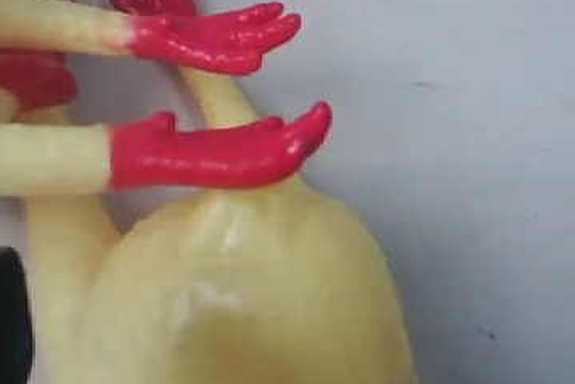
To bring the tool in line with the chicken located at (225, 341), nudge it left.
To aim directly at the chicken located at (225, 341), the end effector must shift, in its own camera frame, down.
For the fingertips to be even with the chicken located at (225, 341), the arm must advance 3.7 cm.
